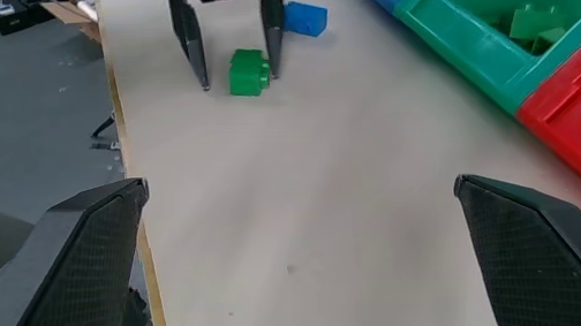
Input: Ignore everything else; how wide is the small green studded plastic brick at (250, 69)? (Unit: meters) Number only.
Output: 0.025
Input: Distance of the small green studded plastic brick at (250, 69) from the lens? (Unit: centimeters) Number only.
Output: 28.1
